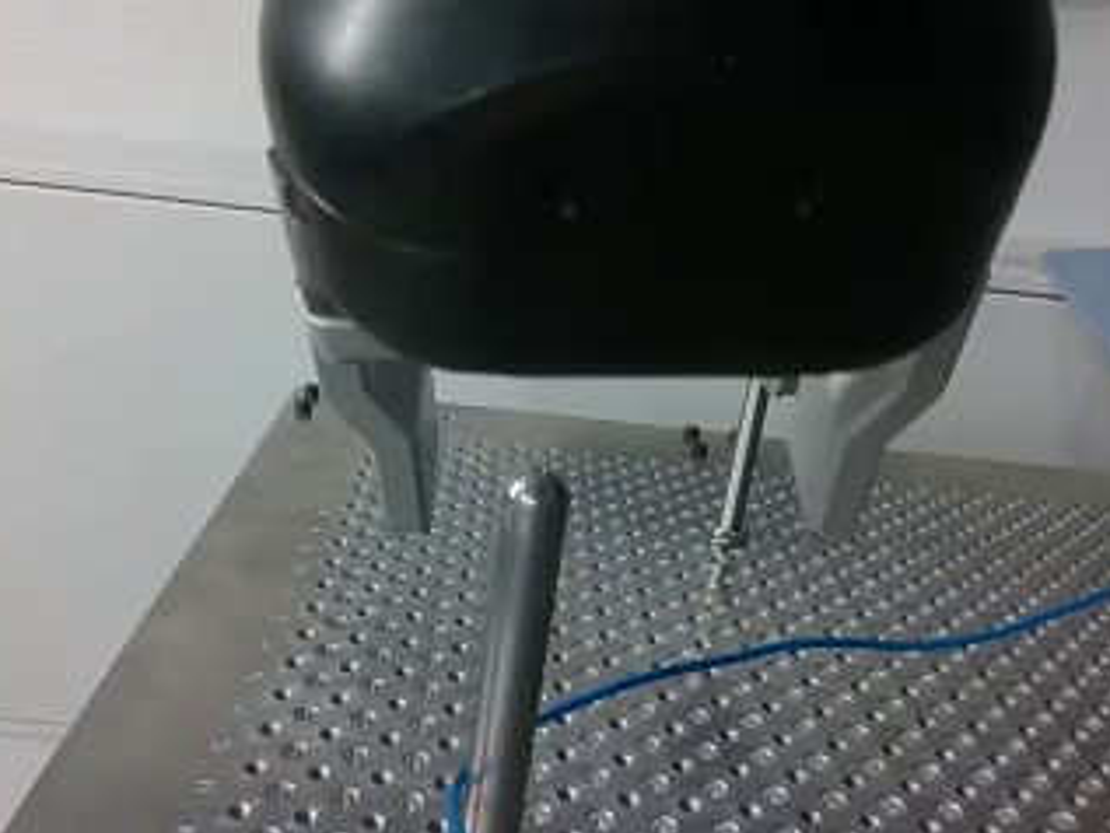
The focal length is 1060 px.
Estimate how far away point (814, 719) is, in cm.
40.0
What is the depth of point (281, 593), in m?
0.439
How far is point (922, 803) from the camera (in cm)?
36.2
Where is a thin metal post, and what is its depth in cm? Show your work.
Position in the image: (530, 544)
Opposite edges: (485, 652), (544, 660)
Size in the image = √((544 - 485)² + (660 - 652)²) = 60 px
Actual size ≈ 1.1 cm
Depth = focal length × actual size / size in the image = 1060 × 1.1 / 60 = 19.4 cm
